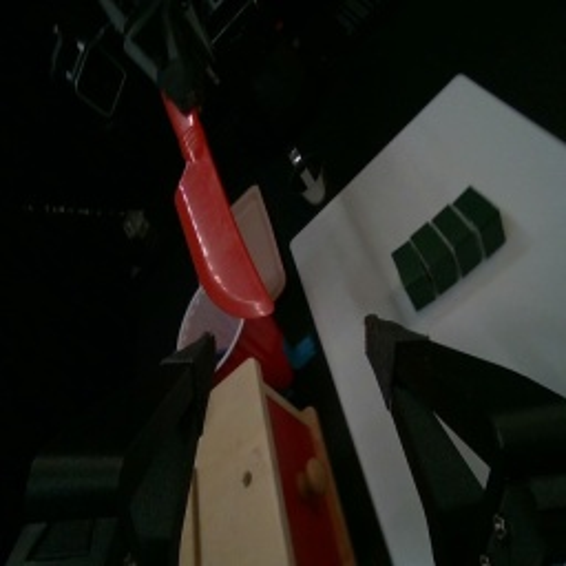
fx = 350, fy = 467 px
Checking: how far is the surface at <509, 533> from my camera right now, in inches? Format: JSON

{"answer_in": 2.8}

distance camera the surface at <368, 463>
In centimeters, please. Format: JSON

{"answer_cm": 32.1}

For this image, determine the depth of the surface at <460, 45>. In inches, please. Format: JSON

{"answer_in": 18.4}

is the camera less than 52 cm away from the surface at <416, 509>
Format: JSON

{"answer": true}

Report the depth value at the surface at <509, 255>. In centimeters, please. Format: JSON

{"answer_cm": 31.9}

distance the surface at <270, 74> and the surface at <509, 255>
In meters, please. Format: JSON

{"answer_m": 0.461}

